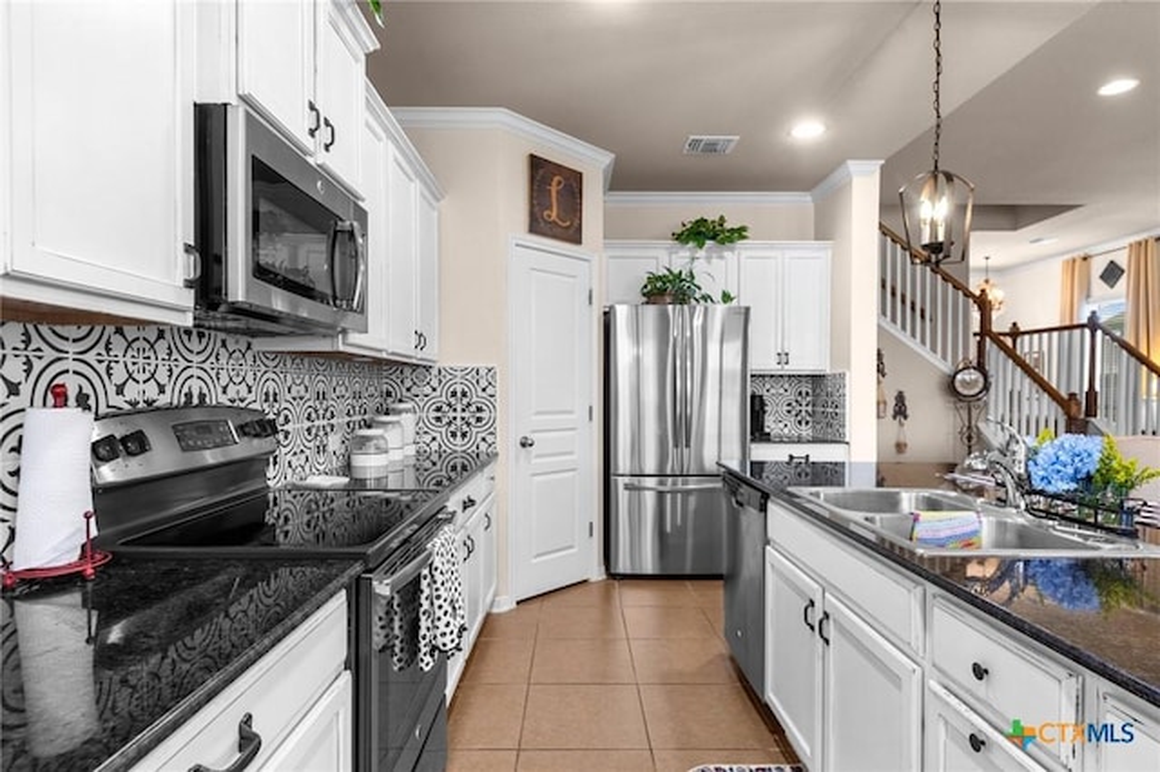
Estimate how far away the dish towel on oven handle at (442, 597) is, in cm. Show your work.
Edges: (446, 524), (446, 658)
Actual size ≈ 36.2 cm
Apparent size = 658 − 524 = 134 px
Focal length ≈ 640 px
Depth = focal length × actual size / apparent size = 640 × 36.2 / 134 = 172.9 cm
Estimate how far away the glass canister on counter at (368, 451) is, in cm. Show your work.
Edges: (368, 428), (368, 480)
Actual size ≈ 22.2 cm
Apparent size = 480 − 428 = 52 px
Depth = focal length × actual size / apparent size = 640 × 22.2 / 52 = 273.2 cm
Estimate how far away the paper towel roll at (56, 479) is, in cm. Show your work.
Edges: (62, 407), (49, 567)
Actual size ≈ 28.5 cm
Apparent size = √((62 − 49)² + (567 − 407)²) = 161 px
Depth = focal length × actual size / apparent size = 640 × 28.5 / 161 = 113.3 cm
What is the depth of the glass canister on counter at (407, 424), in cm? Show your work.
Edges: (393, 401), (414, 455)
Actual size ≈ 30.0 cm
Apparent size = √((414 − 393)² + (455 − 401)²) = 58 px
Depth = focal length × actual size / apparent size = 640 × 30.0 / 58 = 331.0 cm
